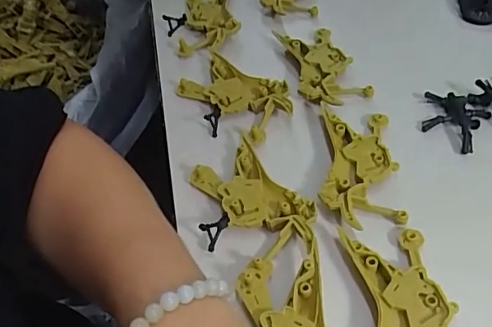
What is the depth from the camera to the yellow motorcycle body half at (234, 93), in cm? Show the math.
Opposite edges: (177, 87), (292, 111)
Real span across the view ~ 9.0 cm
Apparent span = sqrt((292 - 177)**2 + (111 - 87)**2) = 117 px
Focal length ~ 500 px
Depth = focal length * real span / apparent span = 500 * 9.0 / 117 = 38.5 cm
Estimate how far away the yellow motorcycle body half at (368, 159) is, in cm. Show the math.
Opposite edges: (330, 109), (345, 223)
Real span across the view ~ 7.5 cm
Apparent span = sqrt((345 - 330)**2 + (223 - 109)**2) = 115 px
Depth = focal length * real span / apparent span = 500 * 7.5 / 115 = 32.6 cm
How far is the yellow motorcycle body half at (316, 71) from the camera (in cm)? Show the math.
Opposite edges: (272, 32), (372, 95)
Real span across the view ~ 9.3 cm
Apparent span = sqrt((372 - 272)**2 + (95 - 32)**2) = 118 px
Depth = focal length * real span / apparent span = 500 * 9.3 / 118 = 39.4 cm
